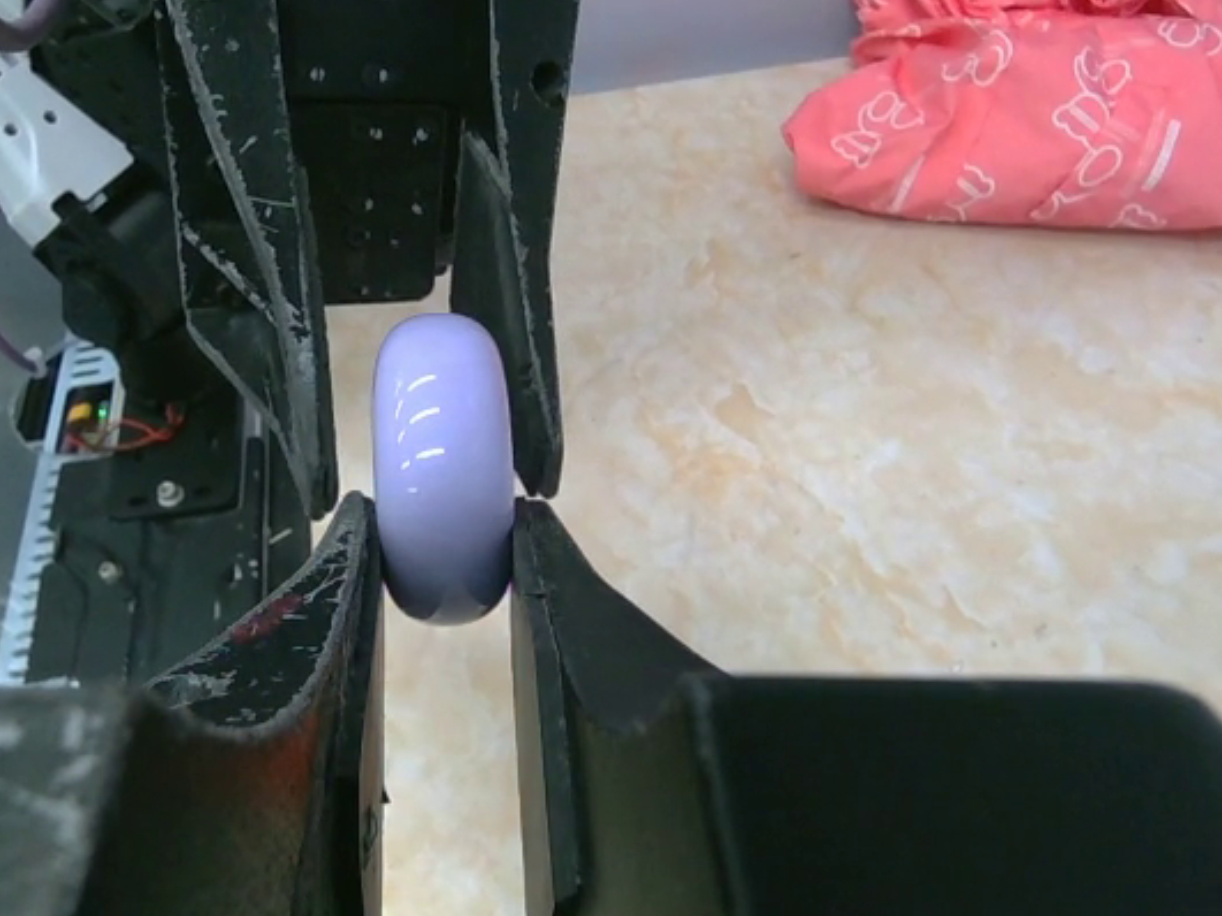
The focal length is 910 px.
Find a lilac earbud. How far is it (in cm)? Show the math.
Pixel: (440, 410)
Opposite edges: (434, 316), (453, 622)
Size in the image = √((453 − 434)² + (622 − 316)²) = 307 px
Actual size ≈ 4.5 cm
Distance from the camera = focal length × actual size ÷ size in the image = 910 × 4.5 ÷ 307 = 13.3 cm
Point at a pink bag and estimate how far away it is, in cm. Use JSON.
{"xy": [1039, 86], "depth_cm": 53.6}
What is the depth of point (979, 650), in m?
0.411
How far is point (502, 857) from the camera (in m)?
0.372
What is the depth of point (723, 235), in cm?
59.6
